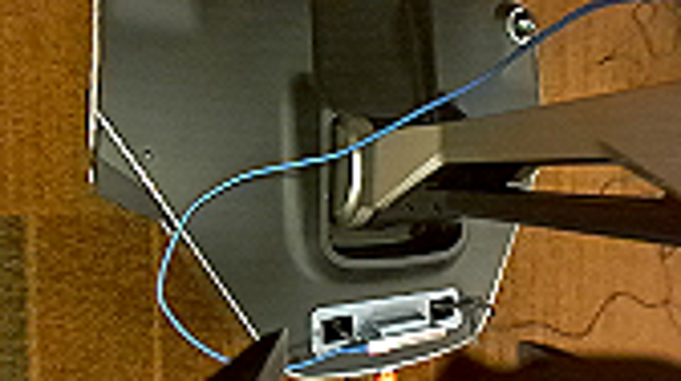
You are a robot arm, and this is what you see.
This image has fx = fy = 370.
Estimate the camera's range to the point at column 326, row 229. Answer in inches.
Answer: 15.9 inches
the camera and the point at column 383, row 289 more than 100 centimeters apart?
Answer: No
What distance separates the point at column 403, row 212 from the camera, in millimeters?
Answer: 348 millimeters
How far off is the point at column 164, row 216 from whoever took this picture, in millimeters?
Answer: 384 millimeters
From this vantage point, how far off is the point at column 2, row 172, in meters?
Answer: 0.566 meters
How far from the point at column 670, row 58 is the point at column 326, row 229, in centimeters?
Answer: 162.9 centimeters
